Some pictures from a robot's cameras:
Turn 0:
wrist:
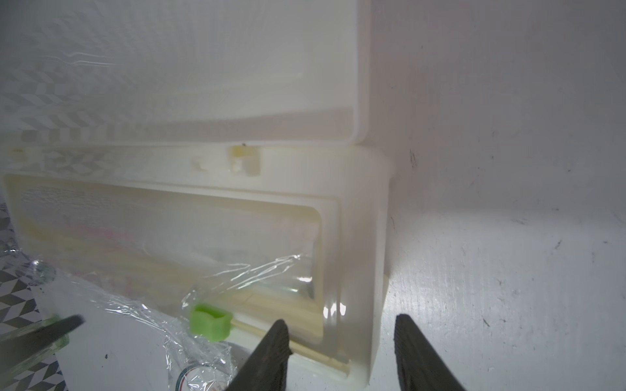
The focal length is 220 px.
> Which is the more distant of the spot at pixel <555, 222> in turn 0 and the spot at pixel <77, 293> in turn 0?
spot at pixel <77, 293> in turn 0
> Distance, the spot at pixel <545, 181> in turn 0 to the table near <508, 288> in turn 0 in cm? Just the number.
5.9
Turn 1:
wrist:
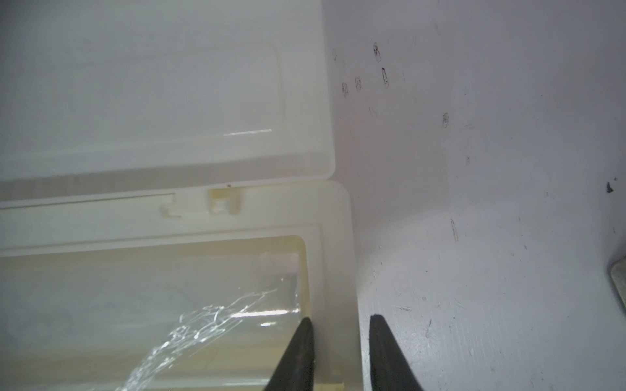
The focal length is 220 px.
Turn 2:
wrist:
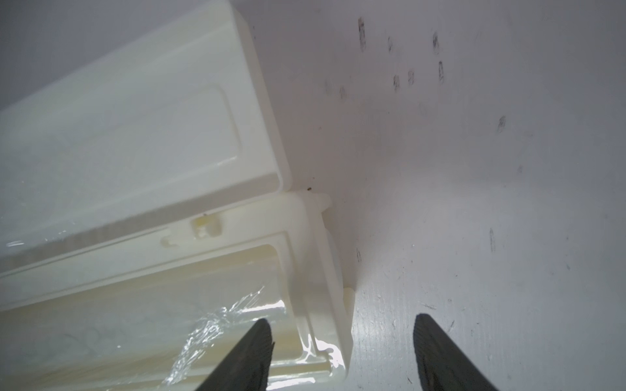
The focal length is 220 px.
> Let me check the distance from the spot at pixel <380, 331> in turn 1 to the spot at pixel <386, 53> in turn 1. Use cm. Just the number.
17.1
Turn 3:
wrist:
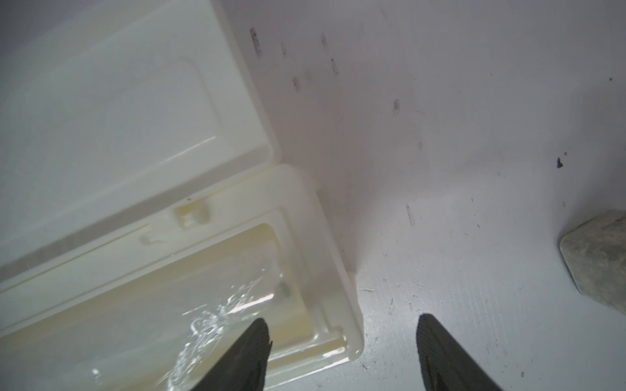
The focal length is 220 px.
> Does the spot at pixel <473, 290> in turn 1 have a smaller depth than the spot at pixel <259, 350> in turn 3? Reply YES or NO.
NO
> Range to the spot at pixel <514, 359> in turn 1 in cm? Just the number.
15.7
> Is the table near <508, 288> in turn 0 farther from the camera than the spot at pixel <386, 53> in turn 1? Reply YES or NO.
NO
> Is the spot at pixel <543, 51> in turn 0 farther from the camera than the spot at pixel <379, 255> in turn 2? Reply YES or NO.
NO
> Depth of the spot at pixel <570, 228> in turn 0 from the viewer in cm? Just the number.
11.4
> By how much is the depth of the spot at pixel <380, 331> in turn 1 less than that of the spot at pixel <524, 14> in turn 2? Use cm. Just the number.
6.8
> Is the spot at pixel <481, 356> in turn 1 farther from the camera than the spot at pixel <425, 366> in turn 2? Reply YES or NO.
YES
